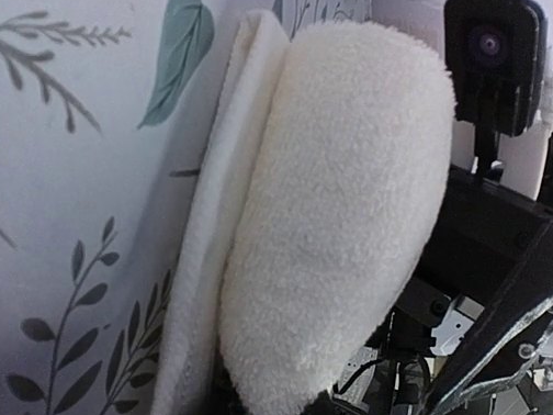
range the surface at <236, 261> to the surface at <194, 391>: 31 mm
distance camera to the surface at <430, 254>: 159 mm
the surface at <374, 356> range from camera: 508 mm
the surface at <236, 261> depth value: 78 mm
